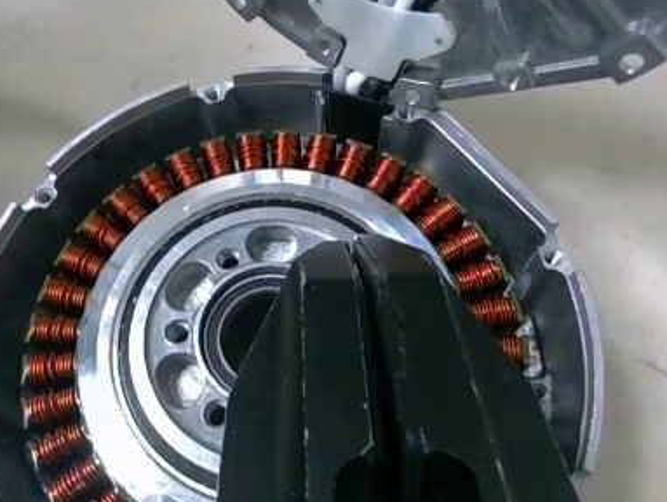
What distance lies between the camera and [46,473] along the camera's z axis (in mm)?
105

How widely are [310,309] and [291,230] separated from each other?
36 millimetres

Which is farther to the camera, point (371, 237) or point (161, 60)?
point (161, 60)

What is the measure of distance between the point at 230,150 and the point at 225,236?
0.020 metres

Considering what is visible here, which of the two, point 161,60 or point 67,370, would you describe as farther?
point 161,60

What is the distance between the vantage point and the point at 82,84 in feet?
0.483

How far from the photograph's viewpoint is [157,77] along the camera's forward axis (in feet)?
0.486

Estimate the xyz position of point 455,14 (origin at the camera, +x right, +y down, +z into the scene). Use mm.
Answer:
(18, -36, 103)

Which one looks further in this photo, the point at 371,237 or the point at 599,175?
the point at 599,175

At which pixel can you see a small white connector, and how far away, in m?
(384, 37), 0.108 m

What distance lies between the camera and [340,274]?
3.39 inches

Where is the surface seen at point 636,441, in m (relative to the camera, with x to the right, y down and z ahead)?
(0.051, 0.032, 0.125)

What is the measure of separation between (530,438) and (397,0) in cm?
6.7

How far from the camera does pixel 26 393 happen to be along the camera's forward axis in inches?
4.24

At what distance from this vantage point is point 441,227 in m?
0.117

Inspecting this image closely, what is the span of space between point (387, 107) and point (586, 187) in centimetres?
5.0

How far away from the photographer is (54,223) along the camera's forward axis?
11.4cm

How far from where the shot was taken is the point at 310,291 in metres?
0.082
